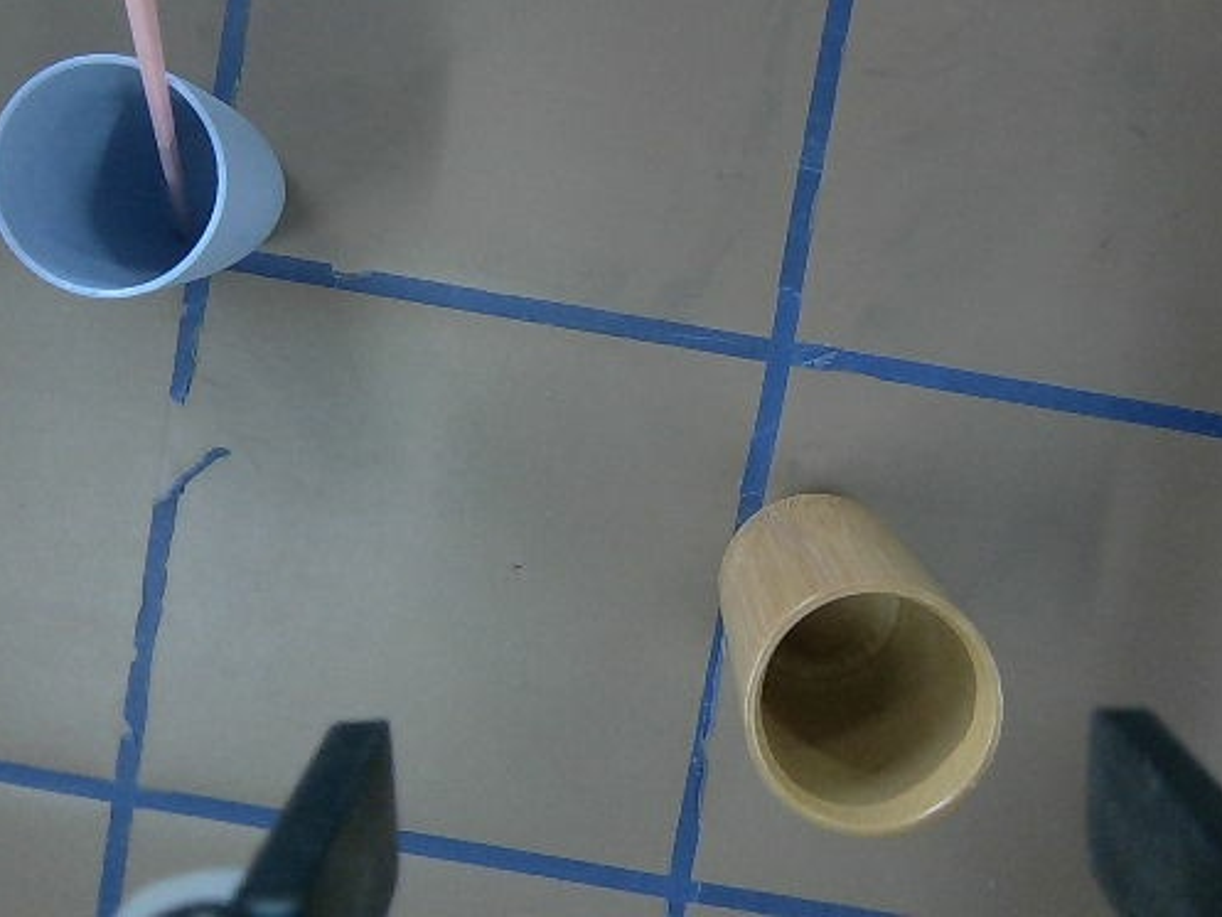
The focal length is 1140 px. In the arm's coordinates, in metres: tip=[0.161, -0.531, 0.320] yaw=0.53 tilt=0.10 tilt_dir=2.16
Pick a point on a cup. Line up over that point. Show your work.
Cup: pixel (119, 195)
Spot straight below the gripper: (686, 455)
Gap right in the picture: about -0.220 m
Gap up in the picture: about 0.109 m
Picture right, in the arm's axes = (cos(yaw), sin(yaw)) = (cos(0.53), sin(0.53)) = (0.863, 0.506)
Picture up, in the arm's axes = (-sin(yaw), cos(yaw)) = (-0.506, 0.863)
Move = gap right * picture right + gap up * picture up = -0.220 * (0.863, 0.506) + 0.109 * (-0.506, 0.863) = (-0.245, -0.017) m
New position = tip + move = (0.161, -0.531) + (-0.245, -0.017) = (-0.084, -0.548) m
Length of the move = sqrt((-0.245)^2 + (-0.017)^2) = 0.246 m
Lined up before moving (within 0.02 m)? 0.246 >= 0.02, so no
